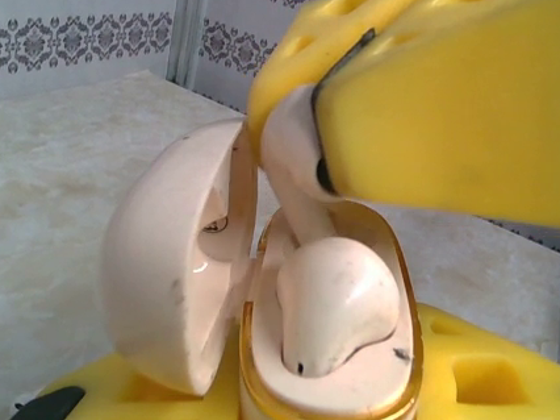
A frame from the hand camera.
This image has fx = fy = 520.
If the robot picked up the white earbud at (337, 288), would it need to carry it left or right to reach the cream case at (179, 271)? left
Is the white earbud wider than 30 millimetres in width? True or false? False
